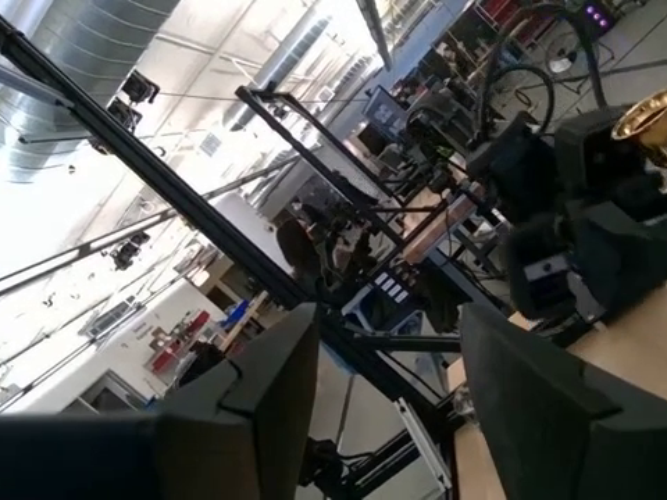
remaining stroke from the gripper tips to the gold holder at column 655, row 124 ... 13 cm.
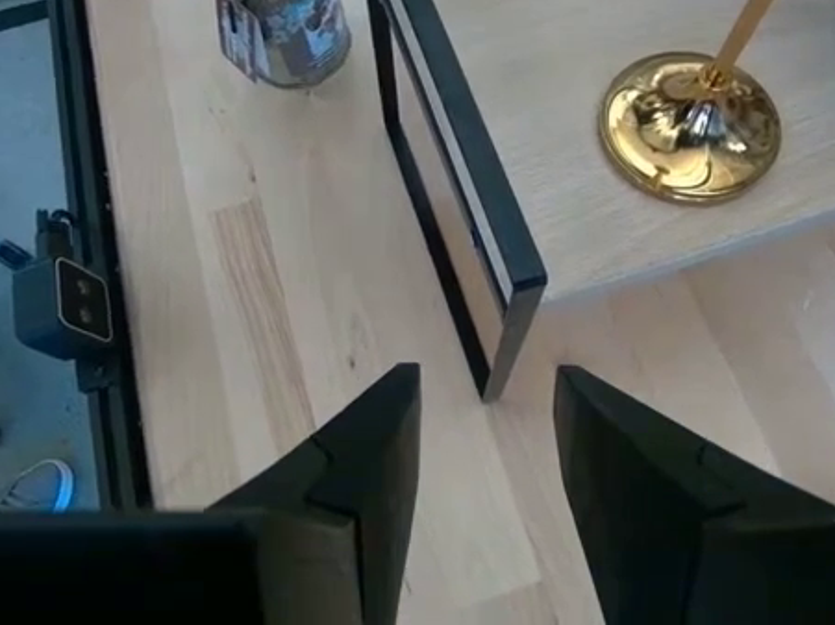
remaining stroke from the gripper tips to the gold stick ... 13 cm.
